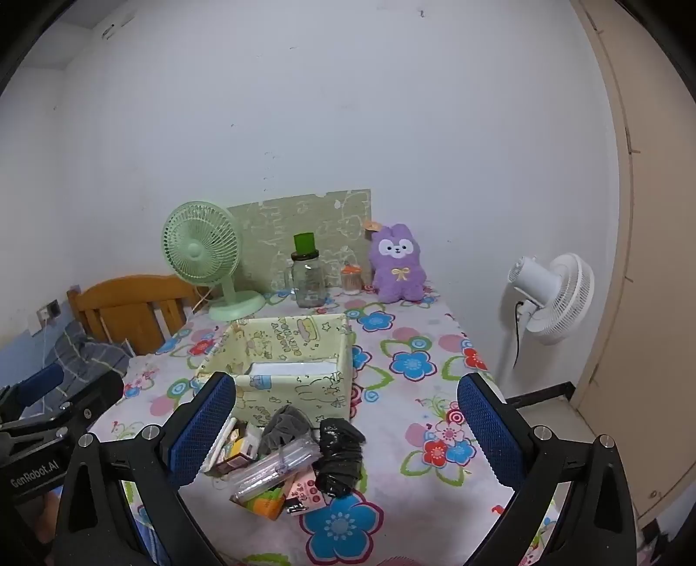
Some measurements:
**Which is the closer of the two, the green desk fan at (201, 236) or the purple plush bunny at (395, 252)?**
green desk fan

**Give me the range from the camera to the wooden headboard at (119, 303). Give it in centimetres.**
83.0

**From the green desk fan at (201, 236), how far is the white floor fan at (559, 293)? Give it in centimetres.**
93.6

**How wide is the purple plush bunny at (395, 252), for grasping purposes? Give it in centimetres.**
12.0

**Let me check the distance from the wooden headboard at (119, 303) to the purple plush bunny at (395, 252). Give it in centimetres.**
109.9

